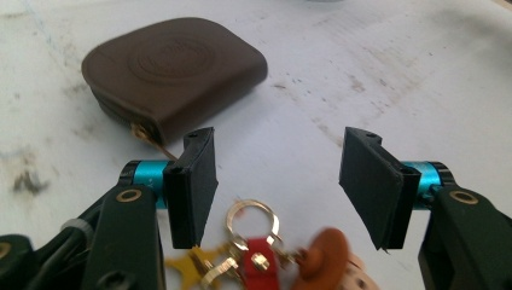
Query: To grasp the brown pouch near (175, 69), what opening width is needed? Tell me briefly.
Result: About 105 mm across.
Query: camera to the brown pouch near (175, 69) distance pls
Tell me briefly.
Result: Somewhere near 164 mm.
